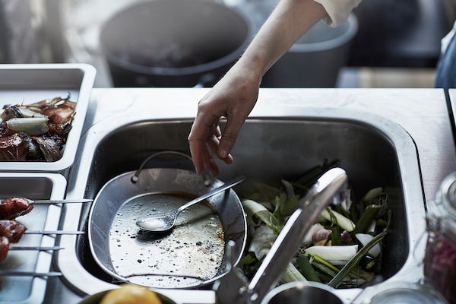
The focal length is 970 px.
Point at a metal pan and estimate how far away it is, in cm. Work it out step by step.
Pixel: (173, 247)
Opposite edges: (88, 226), (245, 233)
Span in pixels = √((245 - 88)² + (233 - 226)²) = 157 px
Physical span ≈ 27.1 cm
Depth = focal length · physical span / span in pixels = 970 · 27.1 / 157 = 167.4 cm
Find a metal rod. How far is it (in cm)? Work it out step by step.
Pixel: (61, 201)
Opposite edges: (32, 202), (93, 200)
Span in pixels = √((93 - 32)² + (202 - 200)²) = 61 px
Physical span ≈ 9.9 cm
Depth = focal length · physical span / span in pixels = 970 · 9.9 / 61 = 157.4 cm
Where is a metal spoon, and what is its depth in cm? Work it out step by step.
Pixel: (172, 216)
Opposite edges: (144, 229), (245, 176)
Span in pixels = √((245 - 144)² + (229 - 176)²) = 114 px
Physical span ≈ 19.8 cm
Depth = focal length · physical span / span in pixels = 970 · 19.8 / 114 = 168.5 cm
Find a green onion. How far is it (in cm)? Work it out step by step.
Pixel: (356, 260)
Opposite edges: (330, 285), (384, 231)
Span in pixels = √((384 - 330)² + (285 - 231)²) = 76 px
Physical span ≈ 12.8 cm
Depth = focal length · physical span / span in pixels = 970 · 12.8 / 76 = 163.4 cm
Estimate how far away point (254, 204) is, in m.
1.765
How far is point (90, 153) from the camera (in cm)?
173.0
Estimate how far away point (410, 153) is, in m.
1.704
